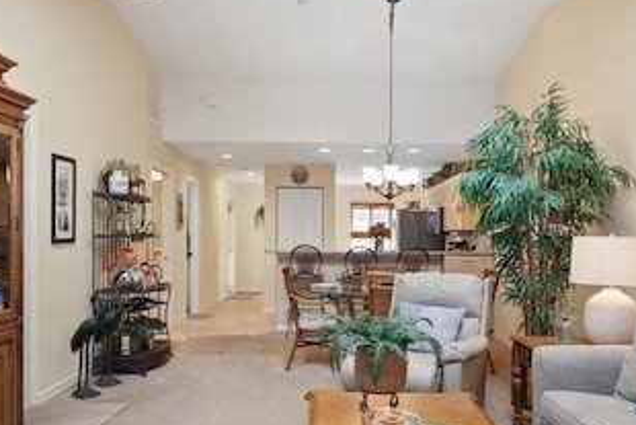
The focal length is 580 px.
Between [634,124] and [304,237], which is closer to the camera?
[634,124]

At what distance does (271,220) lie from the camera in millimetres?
8955

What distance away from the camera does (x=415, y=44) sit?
5777 mm

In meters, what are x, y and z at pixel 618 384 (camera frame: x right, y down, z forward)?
(1.41, 0.81, 2.65)

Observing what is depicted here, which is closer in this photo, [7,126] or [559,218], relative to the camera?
[7,126]

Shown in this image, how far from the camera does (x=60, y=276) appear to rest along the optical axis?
4.39 m

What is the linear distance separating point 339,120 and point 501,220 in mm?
3242

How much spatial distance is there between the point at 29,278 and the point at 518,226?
11.0 feet

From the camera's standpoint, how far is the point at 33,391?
400 cm

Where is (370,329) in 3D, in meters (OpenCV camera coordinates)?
(0.18, 0.40, 1.97)

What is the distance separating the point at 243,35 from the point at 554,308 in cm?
369

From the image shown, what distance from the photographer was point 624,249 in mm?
3133

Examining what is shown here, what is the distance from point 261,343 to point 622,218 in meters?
3.85

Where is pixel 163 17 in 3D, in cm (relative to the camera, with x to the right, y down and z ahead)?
(-138, -172, 534)

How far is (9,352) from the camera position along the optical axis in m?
2.70

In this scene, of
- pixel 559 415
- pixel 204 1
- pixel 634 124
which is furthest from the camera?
pixel 204 1

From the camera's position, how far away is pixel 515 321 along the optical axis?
5798 mm

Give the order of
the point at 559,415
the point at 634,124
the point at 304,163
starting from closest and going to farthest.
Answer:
the point at 559,415, the point at 634,124, the point at 304,163

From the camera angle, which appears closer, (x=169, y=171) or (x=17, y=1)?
(x=17, y=1)

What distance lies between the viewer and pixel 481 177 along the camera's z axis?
393 cm

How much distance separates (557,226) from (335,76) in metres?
3.46

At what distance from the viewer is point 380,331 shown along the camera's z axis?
6.43 ft

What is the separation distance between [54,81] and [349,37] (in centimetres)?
267
